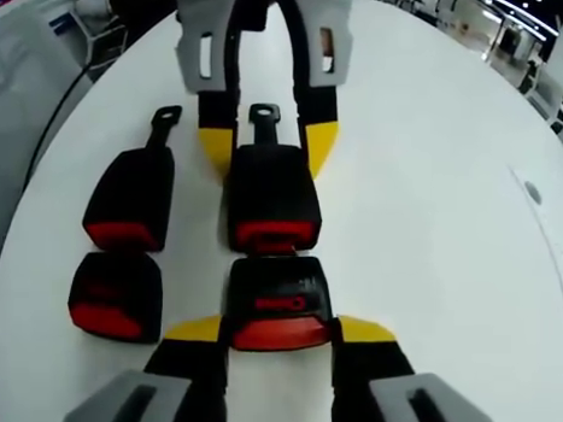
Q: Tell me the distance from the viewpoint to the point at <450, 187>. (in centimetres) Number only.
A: 20.1
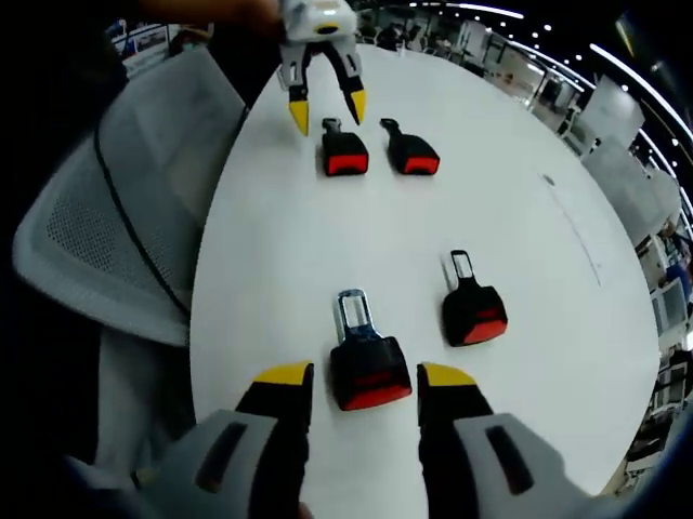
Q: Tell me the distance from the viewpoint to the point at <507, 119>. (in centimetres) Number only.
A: 49.7
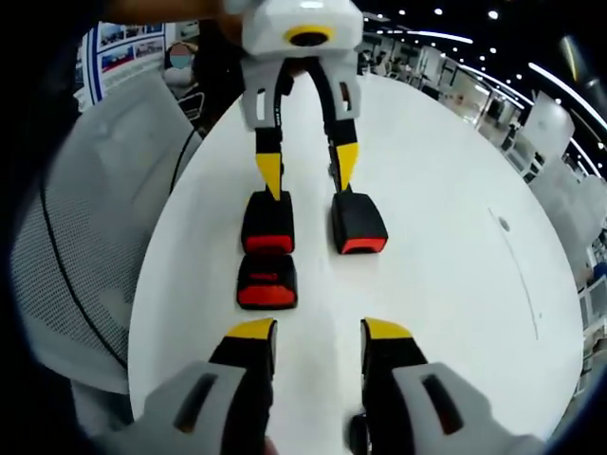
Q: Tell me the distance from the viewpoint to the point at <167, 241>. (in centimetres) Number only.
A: 19.1
